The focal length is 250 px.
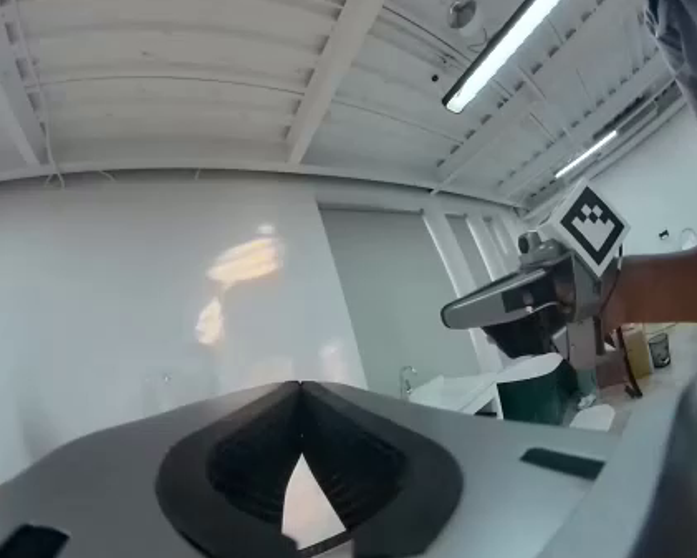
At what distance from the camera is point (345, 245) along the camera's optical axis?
206.1 cm

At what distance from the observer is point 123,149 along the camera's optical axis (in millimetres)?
1052

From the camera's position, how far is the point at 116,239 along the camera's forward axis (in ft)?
3.49

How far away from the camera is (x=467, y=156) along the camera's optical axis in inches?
92.84

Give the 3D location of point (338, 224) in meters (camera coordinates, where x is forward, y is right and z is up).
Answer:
(2.118, -0.079, 0.471)

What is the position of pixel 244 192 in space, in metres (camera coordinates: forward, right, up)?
(1.624, -0.742, 0.626)

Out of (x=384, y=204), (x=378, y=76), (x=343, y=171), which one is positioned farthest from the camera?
(x=384, y=204)

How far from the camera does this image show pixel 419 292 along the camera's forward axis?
7.572 ft

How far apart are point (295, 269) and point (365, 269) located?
0.67 m

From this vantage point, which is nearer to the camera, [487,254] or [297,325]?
[297,325]

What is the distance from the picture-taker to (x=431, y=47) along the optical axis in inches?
48.87

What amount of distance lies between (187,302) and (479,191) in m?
3.60

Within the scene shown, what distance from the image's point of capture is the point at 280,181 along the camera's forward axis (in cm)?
182.9

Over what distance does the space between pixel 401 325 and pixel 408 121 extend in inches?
66.25

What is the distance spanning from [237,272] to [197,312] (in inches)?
13.34

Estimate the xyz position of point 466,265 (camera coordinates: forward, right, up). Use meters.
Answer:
(2.655, 1.275, 0.131)

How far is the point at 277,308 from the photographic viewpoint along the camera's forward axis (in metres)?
1.46

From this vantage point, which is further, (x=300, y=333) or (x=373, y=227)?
(x=373, y=227)

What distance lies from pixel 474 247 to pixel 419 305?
4.657 feet

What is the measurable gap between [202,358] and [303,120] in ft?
5.20

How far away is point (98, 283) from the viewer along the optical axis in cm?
94.6

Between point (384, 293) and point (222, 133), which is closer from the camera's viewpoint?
point (222, 133)

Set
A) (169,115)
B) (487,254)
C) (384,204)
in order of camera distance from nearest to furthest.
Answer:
(169,115) < (384,204) < (487,254)
